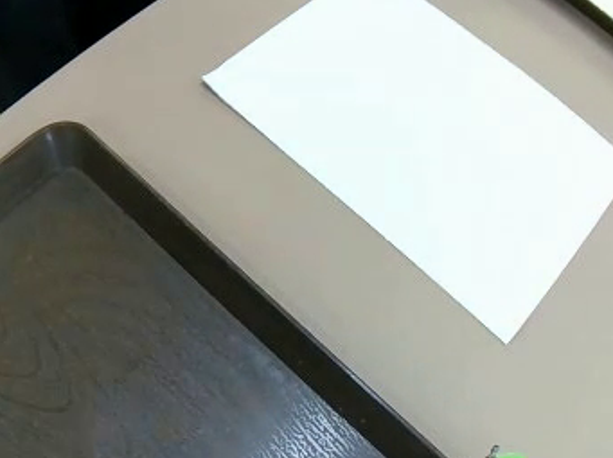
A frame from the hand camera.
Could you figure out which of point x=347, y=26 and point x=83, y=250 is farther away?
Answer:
Point x=347, y=26.
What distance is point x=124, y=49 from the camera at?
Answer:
49.7cm.
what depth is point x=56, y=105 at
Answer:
46.8cm.
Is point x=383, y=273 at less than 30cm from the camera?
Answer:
No.
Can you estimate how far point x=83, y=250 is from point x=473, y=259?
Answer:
27.1cm.
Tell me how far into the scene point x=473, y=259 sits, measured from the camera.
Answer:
45.4cm.
